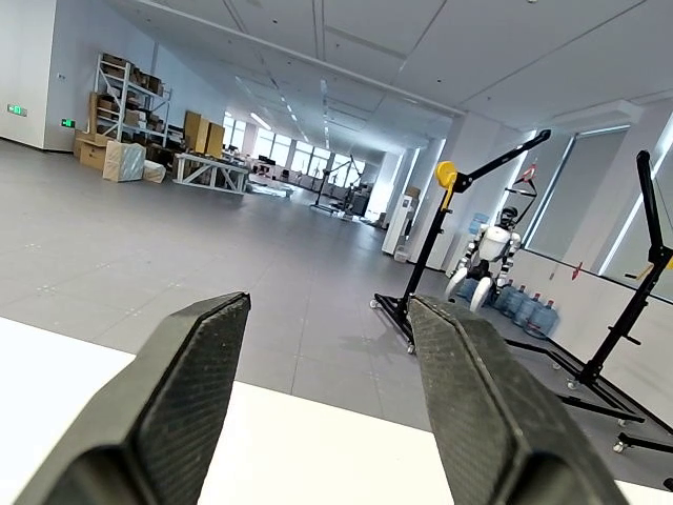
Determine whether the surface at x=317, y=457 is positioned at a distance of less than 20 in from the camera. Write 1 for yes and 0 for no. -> 1
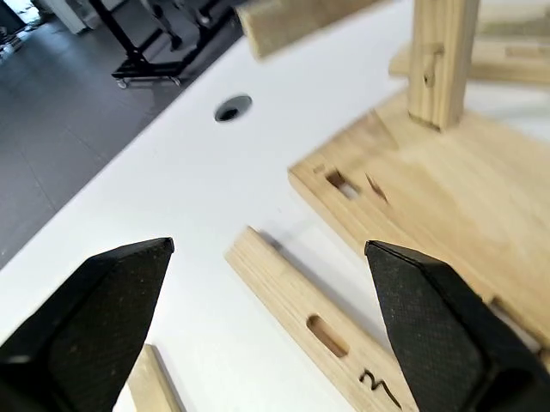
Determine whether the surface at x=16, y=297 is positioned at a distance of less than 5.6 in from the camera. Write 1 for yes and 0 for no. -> 0
